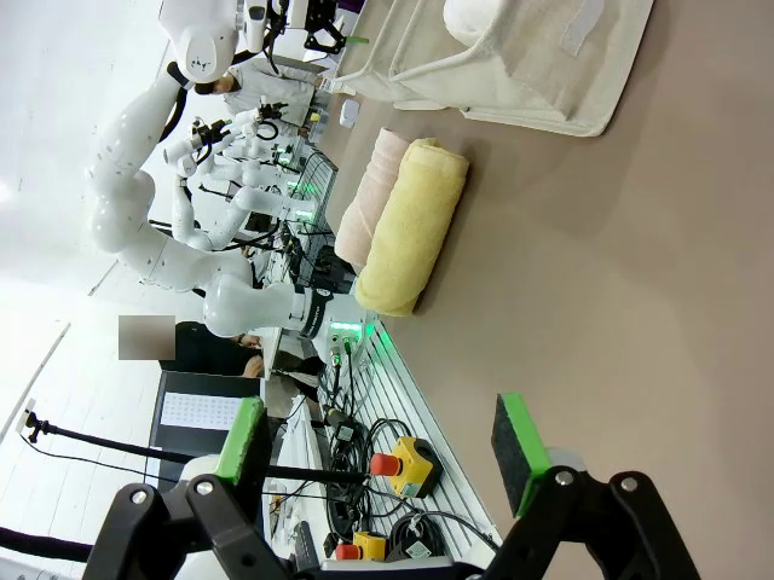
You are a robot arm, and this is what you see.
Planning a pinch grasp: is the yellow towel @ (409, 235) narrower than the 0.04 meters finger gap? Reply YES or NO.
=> NO
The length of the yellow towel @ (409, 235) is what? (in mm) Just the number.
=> 208
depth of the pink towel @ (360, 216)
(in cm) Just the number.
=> 65.9
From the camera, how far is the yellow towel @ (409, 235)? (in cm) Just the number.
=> 50.0
